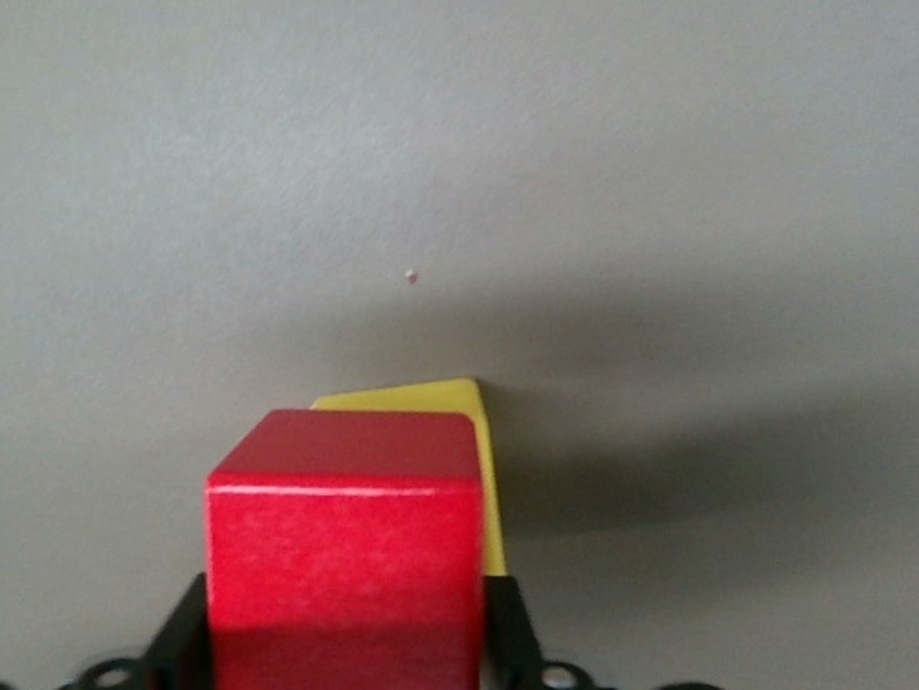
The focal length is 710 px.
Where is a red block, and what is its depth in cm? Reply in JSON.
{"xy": [343, 512], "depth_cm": 12.7}
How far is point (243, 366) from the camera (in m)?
0.221
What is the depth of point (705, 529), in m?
0.223
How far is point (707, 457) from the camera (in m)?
0.219
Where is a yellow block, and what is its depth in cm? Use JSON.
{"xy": [444, 397], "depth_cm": 20.5}
